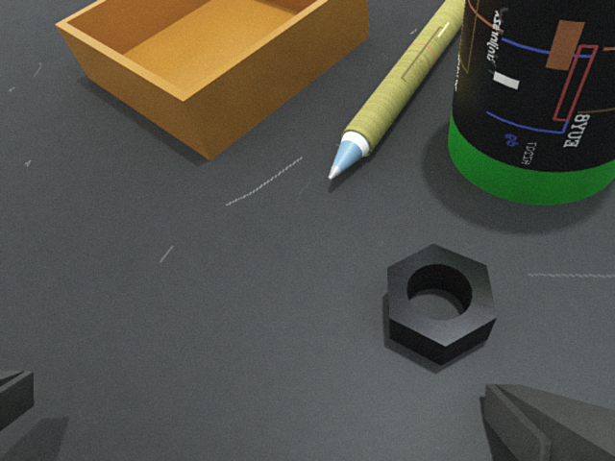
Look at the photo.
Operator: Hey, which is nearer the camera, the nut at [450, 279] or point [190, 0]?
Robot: the nut at [450, 279]
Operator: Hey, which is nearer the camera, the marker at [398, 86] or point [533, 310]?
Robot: point [533, 310]
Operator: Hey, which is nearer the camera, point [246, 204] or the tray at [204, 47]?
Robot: point [246, 204]
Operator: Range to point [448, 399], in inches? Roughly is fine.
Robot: 4 in
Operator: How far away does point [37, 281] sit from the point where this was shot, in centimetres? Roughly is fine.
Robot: 16 cm
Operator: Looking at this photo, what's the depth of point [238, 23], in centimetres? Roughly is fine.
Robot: 23 cm
